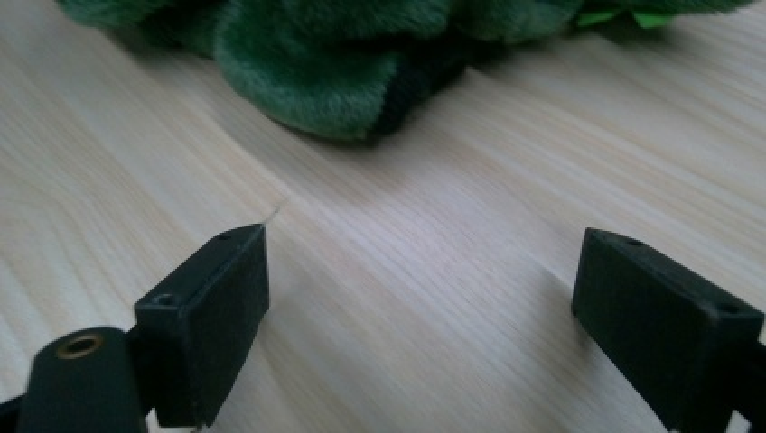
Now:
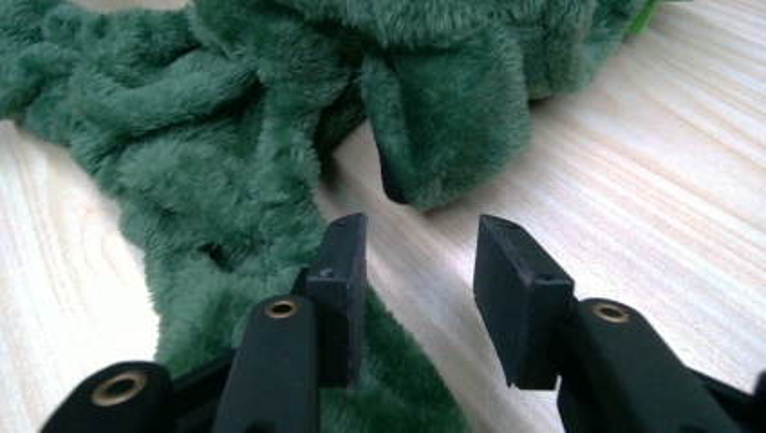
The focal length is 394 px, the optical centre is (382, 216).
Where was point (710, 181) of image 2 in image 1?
[669, 141]
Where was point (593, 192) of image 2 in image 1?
[557, 156]
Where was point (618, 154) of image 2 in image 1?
[579, 118]
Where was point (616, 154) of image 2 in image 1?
[577, 118]
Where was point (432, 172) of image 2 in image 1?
moved
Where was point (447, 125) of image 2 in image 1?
moved
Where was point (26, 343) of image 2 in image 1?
out of view
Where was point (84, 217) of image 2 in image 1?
out of view
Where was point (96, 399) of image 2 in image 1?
on the gripper
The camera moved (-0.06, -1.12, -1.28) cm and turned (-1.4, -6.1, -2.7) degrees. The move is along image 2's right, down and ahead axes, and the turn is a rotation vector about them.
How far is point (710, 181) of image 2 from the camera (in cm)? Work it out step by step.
Same point in image 1: (669, 141)
Lens distortion: small
With the camera's turn undone = (669, 141) rotated by (1.4, 6.1, 2.7) degrees = (744, 140)
Parallax in y = 140 - 181 = -41 px
Pixels from centre = 140 - 216 = -76 px
Depth = (focal length × move down - pixels from centre × move ahead) / parallax = (394 × (-1.12) - (-76) × (-1.28)) / (-41) = (-441.28 - 97.28) / (-41) = -538.56 / (-41) = 13.1 cm
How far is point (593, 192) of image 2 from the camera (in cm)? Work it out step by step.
Same point in image 1: (557, 156)
Lens distortion: small
With the camera's turn undone = (557, 156) rotated by (1.4, 6.1, 2.7) degrees = (614, 152)
Parallax in y = 152 - 192 = -40 px
Pixels from centre = 152 - 216 = -64 px
Depth = (focal length × move down - pixels from centre × move ahead) / parallax = (394 × (-1.12) - (-64) × (-1.28)) / (-40) = (-441.28 - 81.92) / (-40) = -523.2 / (-40) = 13.1 cm
